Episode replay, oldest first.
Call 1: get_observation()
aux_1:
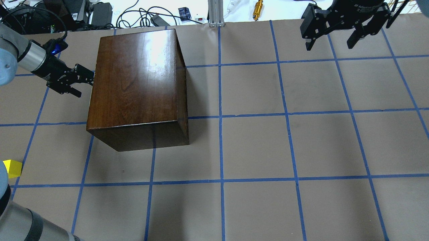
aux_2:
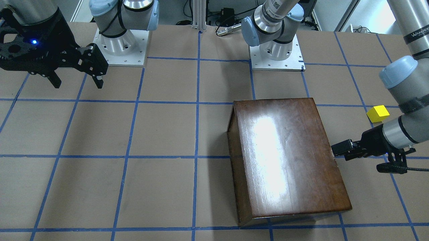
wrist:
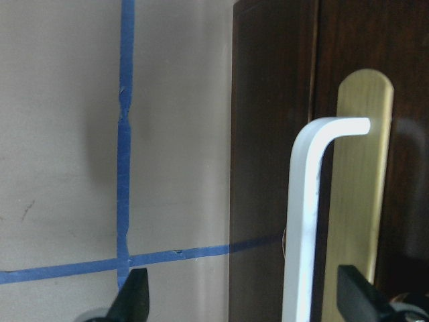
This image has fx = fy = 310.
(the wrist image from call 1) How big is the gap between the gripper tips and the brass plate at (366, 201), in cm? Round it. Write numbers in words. seven centimetres
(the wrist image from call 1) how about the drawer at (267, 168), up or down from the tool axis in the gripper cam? up
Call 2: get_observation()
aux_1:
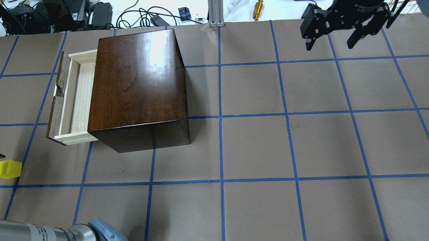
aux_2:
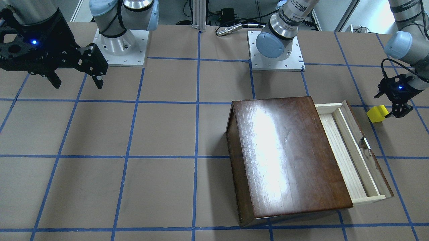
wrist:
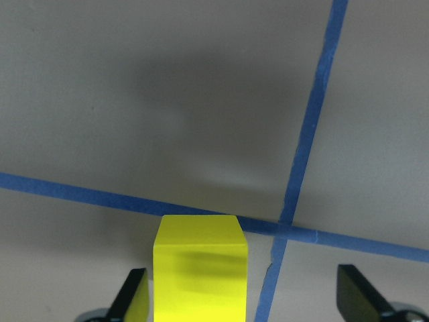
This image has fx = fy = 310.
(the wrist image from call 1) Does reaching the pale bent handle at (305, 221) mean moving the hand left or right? right
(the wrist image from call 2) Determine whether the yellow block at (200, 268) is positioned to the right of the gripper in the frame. no
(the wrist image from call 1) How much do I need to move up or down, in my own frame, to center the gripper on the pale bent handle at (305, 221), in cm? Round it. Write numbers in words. three centimetres up
